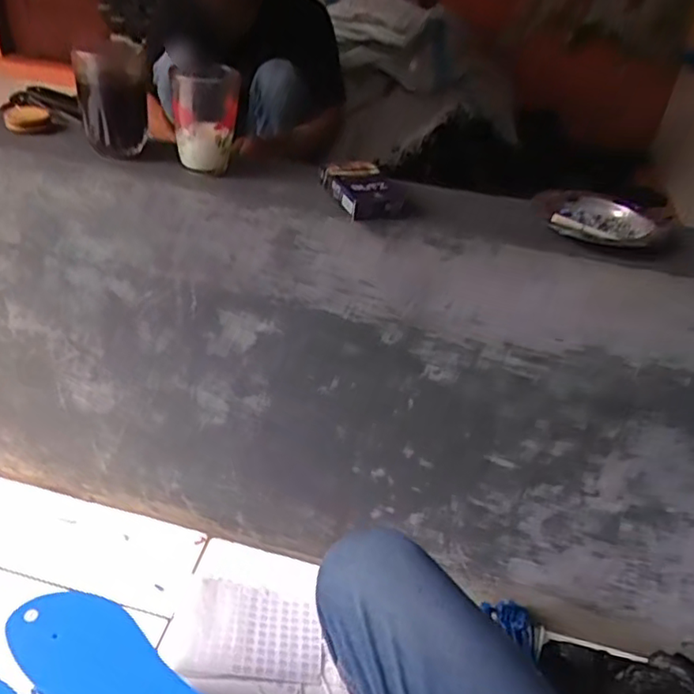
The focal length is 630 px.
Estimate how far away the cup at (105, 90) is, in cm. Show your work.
Edge pixels: (106, 40), (125, 158)
Real size ≈ 12.3 cm
Size in pixels = √((125 − 106)² + (158 − 40)²) = 120 px
Distance = focal length × real size ÷ size in pixels = 630 × 12.3 ÷ 120 = 64.6 cm
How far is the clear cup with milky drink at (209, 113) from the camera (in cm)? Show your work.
Edge pixels: (208, 66), (214, 175)
Real size ≈ 10.9 cm
Size in pixels = √((214 − 208)² + (175 − 66)²) = 109 px
Distance = focal length × real size ÷ size in pixels = 630 × 10.9 ÷ 109 = 63.0 cm
